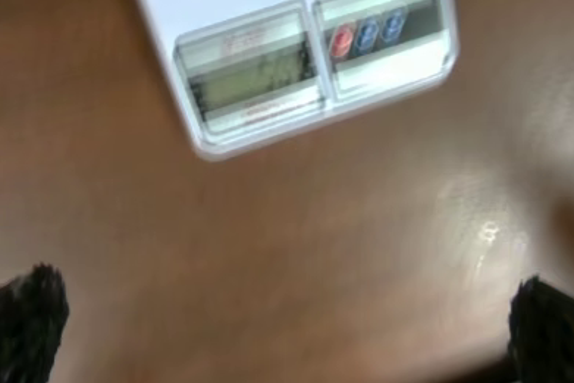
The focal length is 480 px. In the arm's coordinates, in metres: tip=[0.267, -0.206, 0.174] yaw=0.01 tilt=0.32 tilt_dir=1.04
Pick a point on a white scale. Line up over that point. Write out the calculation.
White scale: at (298, 8)
Where the gripper would land: (242, 139)
Offset right in the picture ≈ 0.029 m
Offset up in the picture ≈ 0.069 m
Picture right, in the arm's axes = (cos(yaw), sin(yaw)) = (cos(0.01), sin(0.01)) = (1.000, 0.010)
Picture up, in the arm's axes = (-sin(yaw), cos(yaw)) = (-0.010, 1.000)
Move = offset right * picture right + offset up * picture up = 0.029 * (1.000, 0.010) + 0.069 * (-0.010, 1.000) = (0.028, 0.069) m
Target = tip + move = (0.267, -0.206) + (0.028, 0.069) = (0.295, -0.137) m
Distance to move = sqrt(0.028^2 + 0.069^2) = 0.074 m
Lined up before moving (within 0.02 m)? 0.074 >= 0.02, so no
